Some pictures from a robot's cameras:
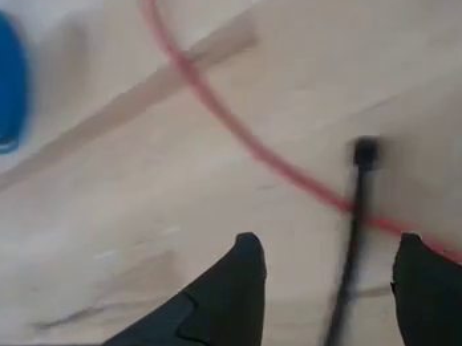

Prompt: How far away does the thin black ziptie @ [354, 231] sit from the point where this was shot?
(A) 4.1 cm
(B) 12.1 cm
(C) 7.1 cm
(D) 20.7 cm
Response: B

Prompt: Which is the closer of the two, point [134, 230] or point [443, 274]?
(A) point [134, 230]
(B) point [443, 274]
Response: B

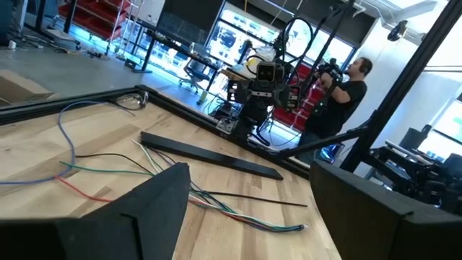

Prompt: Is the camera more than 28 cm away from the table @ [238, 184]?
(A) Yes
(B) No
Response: A

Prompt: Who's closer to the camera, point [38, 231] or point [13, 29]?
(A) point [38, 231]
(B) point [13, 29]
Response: A

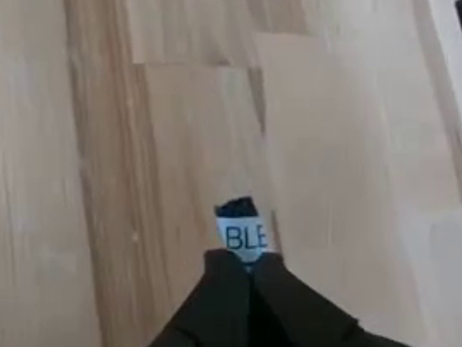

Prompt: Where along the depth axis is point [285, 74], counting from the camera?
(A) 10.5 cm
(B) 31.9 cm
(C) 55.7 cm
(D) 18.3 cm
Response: D

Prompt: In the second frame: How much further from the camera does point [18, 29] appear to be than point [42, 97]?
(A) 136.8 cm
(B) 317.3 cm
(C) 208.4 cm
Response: A

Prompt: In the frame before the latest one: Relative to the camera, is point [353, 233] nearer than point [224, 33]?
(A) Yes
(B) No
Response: A

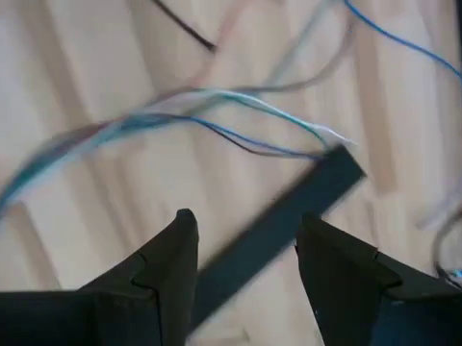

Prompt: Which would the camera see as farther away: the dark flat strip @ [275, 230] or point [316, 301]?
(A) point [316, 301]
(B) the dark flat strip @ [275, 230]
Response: B

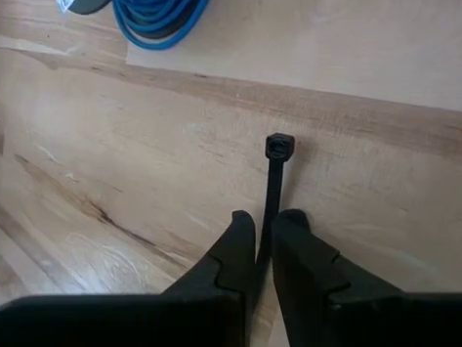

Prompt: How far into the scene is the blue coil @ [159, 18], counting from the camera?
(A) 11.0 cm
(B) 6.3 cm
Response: A

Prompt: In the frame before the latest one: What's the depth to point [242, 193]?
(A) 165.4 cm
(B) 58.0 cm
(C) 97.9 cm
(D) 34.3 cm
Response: D

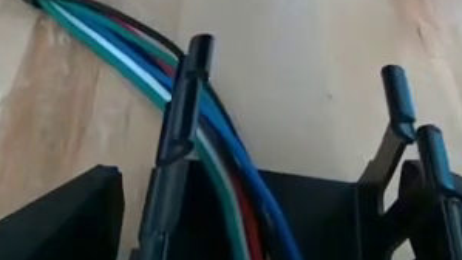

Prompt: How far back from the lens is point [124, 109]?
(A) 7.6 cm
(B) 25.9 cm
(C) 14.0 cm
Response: C

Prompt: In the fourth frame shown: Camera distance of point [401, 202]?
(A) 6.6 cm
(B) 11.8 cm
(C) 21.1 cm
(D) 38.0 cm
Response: D

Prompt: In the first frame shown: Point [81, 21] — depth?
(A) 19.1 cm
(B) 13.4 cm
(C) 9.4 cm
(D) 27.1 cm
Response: A

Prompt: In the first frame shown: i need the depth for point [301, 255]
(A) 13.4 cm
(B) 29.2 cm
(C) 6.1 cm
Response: A

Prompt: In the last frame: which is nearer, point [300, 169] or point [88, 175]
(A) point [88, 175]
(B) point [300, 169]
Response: A

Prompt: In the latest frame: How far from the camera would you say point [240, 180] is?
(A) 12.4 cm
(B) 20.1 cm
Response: A

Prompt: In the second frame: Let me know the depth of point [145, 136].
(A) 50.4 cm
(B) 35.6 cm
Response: A

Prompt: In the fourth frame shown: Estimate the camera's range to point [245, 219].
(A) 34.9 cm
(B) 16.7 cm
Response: A

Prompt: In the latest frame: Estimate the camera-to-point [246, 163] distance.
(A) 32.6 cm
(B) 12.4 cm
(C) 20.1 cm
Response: B

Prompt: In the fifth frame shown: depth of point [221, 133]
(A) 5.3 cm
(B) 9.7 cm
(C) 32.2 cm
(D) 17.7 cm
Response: B

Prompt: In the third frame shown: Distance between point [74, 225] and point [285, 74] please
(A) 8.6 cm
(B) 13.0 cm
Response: A

